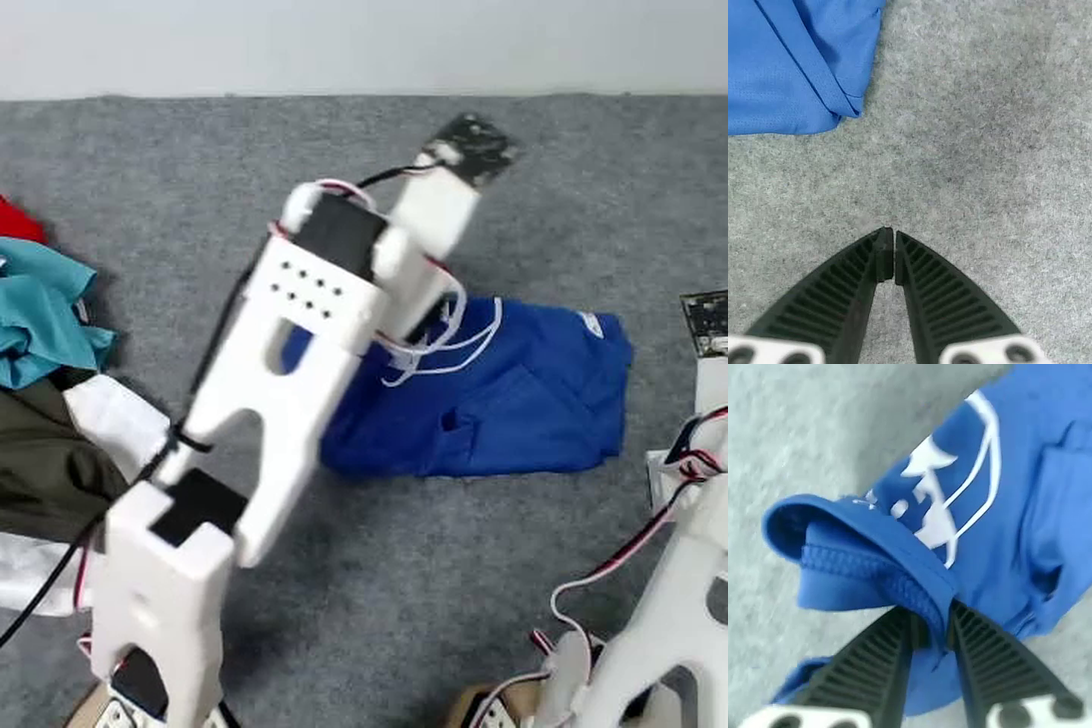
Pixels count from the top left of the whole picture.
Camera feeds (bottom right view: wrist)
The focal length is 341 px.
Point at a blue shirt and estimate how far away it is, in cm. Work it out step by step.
Pixel: (1077, 493)
Edge pixels: (943, 424), (1058, 621)
Size in the image = √((1058 − 943)² + (621 − 424)²) = 228 px
Real size ≈ 14.8 cm
Depth = focal length × real size / size in the image = 341 × 14.8 / 228 = 22.1 cm
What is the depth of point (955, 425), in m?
0.22
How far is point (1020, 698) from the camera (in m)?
0.08
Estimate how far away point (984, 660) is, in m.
0.10
